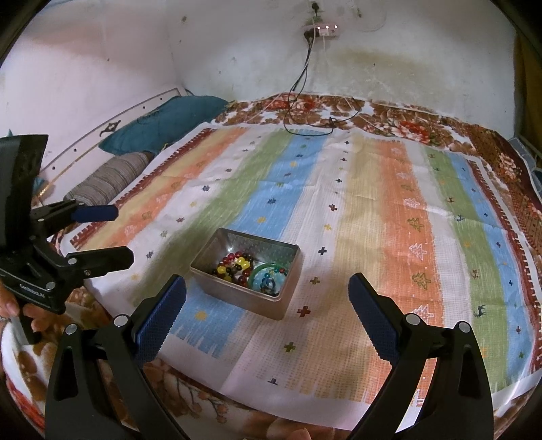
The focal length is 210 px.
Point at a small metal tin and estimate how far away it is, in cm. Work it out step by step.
Location: (224, 242)
Edges: (232, 304), (257, 236)
Size in the image = sqrt((257 - 232)**2 + (304 - 236)**2) = 72 px
Actual size ~ 11.0 cm
Distance = focal length * actual size / size in the image = 210 * 11.0 / 72 = 32.1 cm
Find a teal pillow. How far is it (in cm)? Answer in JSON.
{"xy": [166, 124], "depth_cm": 81.5}
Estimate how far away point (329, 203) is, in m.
0.435
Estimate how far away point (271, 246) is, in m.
0.315
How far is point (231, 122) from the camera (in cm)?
93.3
